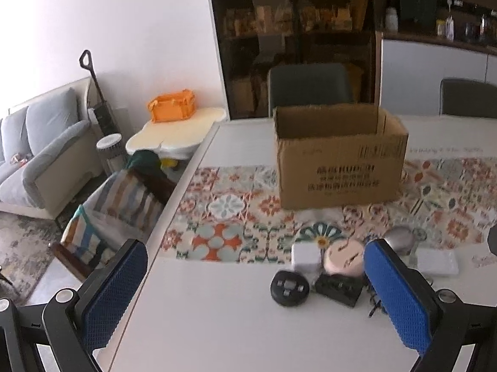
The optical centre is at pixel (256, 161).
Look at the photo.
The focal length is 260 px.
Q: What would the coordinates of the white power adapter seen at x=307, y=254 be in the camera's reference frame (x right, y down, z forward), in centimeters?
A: (7.6, 13.0, 36.8)
